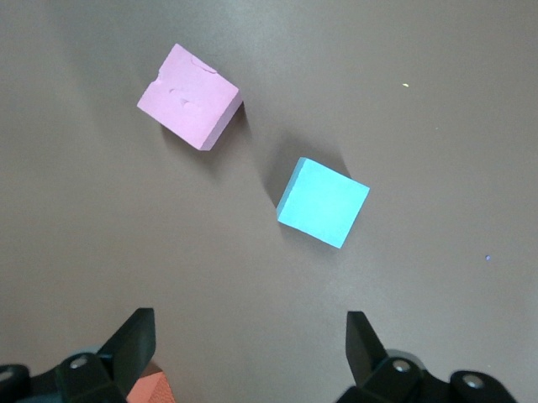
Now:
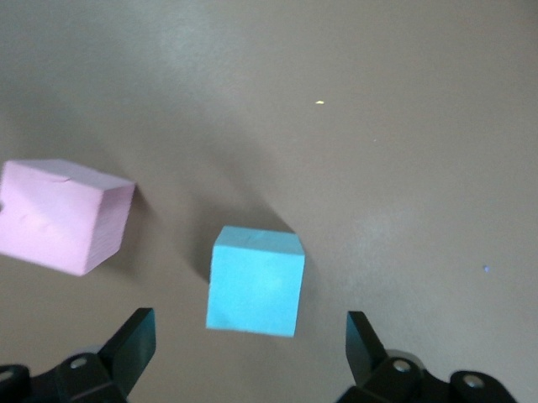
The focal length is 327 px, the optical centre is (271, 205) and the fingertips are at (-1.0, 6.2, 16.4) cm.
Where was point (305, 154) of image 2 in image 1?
[381, 121]
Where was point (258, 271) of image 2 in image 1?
[332, 189]
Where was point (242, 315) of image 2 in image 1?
[307, 220]
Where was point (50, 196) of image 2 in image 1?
[198, 81]
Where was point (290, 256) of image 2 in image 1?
[359, 185]
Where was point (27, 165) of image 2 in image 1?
[189, 52]
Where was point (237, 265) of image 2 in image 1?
[316, 179]
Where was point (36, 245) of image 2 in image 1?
[173, 114]
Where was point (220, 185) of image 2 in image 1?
[307, 124]
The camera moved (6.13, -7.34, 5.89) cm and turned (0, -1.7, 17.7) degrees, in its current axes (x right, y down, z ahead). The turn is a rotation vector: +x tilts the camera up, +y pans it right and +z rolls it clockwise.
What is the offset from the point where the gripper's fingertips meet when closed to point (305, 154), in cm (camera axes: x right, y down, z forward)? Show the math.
Same point in image 1: (381, 121)
Lens distortion: small
Without the rotation = (381, 121) rotated by (0, 1.7, -17.7) degrees = (361, 89)
Shift in y = 89 − 154 = -65 px
Pixels from centre = 89 − 205 = -116 px
Depth = (focal length × move down − pixels from centre × move ahead) ÷ shift = (327 × (-7.34) − (-116) × 5.89) ÷ (-65) = (-2400.18 − (-683.24)) ÷ (-65) = -1716.94 ÷ (-65) = 26.4 cm
Right of the camera = (x − centre x) × depth ÷ focal length = (305 − 271) × 26.4 ÷ 327 = 2.7 cm
Down from the camera = (y − centre y) × depth ÷ focal length = (154 − 205) × 26.4 ÷ 327 = -4.1 cm
From the fingertips = (right, down, depth) − fingertips = (2.7, -4.1, 26.4) − (-1.0, 6.2, 16.4) = (3.7, -10.3, 10.0) cm
Between the fingers? no
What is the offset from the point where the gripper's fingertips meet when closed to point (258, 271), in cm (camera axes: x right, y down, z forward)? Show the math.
Same point in image 1: (332, 189)
Lens distortion: small
Without the rotation = (332, 189) rotated by (0, 1.7, -17.7) degrees = (334, 170)
Shift in y = 170 − 271 = -101 px
Pixels from centre = 170 − 205 = -35 px
Depth = (focal length × move down − pixels from centre × move ahead) ÷ shift = (327 × (-7.34) − (-35) × 5.89) ÷ (-101) = (-2400.18 − (-206.15)) ÷ (-101) = -2194.03 ÷ (-101) = 21.7 cm
Right of the camera = (x − centre x) × depth ÷ focal length = (258 − 271) × 21.7 ÷ 327 = -0.9 cm
Down from the camera = (y − centre y) × depth ÷ focal length = (271 − 205) × 21.7 ÷ 327 = 4.4 cm
From the fingertips = (right, down, depth) − fingertips = (-0.9, 4.4, 21.7) − (-1.0, 6.2, 16.4) = (0.1, -1.8, 5.3) cm
Between the fingers? no
